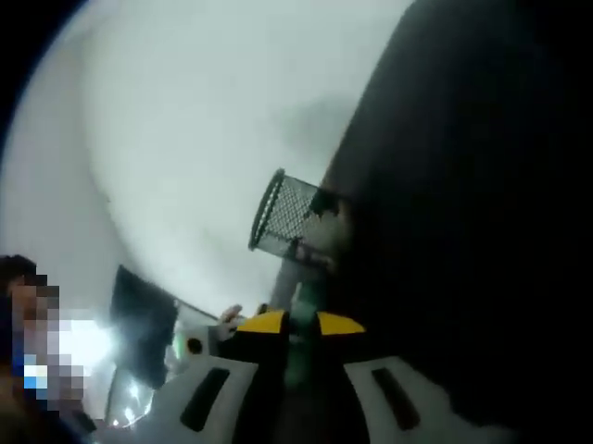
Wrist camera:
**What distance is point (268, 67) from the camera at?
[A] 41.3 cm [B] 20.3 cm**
A

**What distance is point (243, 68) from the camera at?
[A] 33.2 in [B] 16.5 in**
B

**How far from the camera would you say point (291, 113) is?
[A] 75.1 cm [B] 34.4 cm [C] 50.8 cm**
C

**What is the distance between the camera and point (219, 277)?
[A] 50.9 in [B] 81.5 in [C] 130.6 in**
A

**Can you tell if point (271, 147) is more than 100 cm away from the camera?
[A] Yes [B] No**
B

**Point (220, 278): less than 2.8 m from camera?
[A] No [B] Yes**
B

